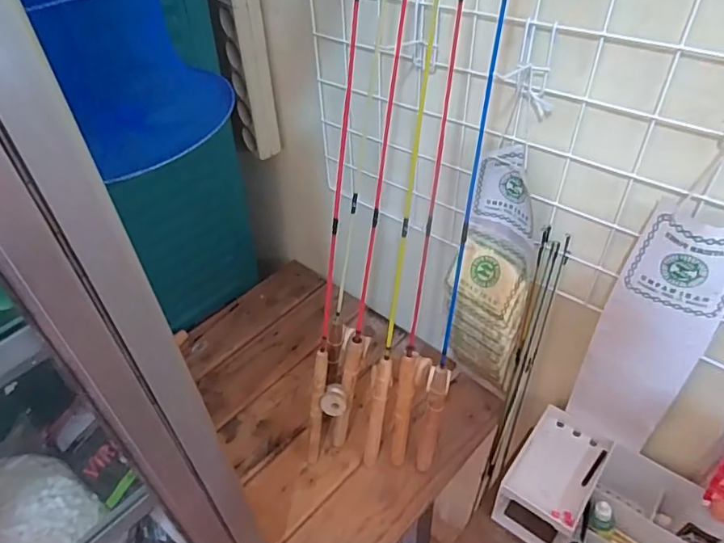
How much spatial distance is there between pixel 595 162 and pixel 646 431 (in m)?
0.33

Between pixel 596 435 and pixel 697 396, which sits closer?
pixel 697 396

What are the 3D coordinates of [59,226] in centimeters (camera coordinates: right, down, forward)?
(-15.1, -2.2, 25.6)

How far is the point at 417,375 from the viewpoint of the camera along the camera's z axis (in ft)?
2.10

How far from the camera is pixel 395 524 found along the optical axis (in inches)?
26.14

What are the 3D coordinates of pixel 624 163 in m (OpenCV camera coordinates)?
(0.242, -0.100, 0.513)

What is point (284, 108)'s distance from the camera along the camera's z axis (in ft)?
2.59

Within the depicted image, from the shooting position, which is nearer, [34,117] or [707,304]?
[34,117]

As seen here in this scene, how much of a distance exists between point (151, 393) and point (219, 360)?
1.644 feet

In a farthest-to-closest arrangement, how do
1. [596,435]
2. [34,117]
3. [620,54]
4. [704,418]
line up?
[596,435] → [704,418] → [620,54] → [34,117]

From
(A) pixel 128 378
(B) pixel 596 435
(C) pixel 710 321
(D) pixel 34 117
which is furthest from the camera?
(B) pixel 596 435

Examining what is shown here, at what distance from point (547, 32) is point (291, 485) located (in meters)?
0.59

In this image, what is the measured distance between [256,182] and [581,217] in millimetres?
498

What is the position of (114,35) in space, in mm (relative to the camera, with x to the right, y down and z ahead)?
(-241, -229, 496)

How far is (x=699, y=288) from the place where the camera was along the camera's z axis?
49.7cm

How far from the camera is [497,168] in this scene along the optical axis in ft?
1.94

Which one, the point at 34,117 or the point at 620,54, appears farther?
the point at 620,54

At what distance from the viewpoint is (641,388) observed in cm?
61.3

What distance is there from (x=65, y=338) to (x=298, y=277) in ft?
2.22

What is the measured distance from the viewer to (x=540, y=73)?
19.80 inches

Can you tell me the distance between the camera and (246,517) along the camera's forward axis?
52.6 centimetres

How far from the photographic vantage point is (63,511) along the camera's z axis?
1.711 ft

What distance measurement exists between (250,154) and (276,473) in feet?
1.53
